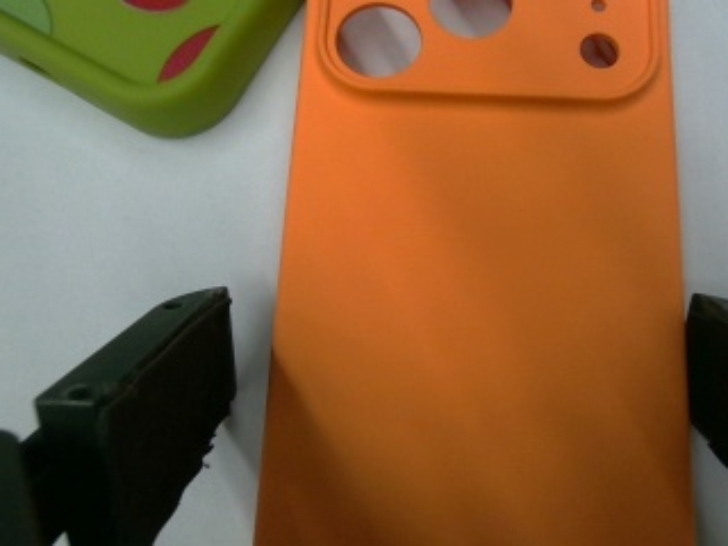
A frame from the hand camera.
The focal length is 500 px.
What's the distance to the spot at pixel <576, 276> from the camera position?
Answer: 79 millimeters
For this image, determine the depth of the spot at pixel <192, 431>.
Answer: 74 millimeters
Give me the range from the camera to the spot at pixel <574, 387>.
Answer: 76 millimeters
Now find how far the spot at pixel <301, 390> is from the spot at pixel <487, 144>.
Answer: 52 millimeters
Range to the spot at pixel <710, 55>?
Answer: 101 millimeters
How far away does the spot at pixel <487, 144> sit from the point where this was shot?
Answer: 84 millimeters
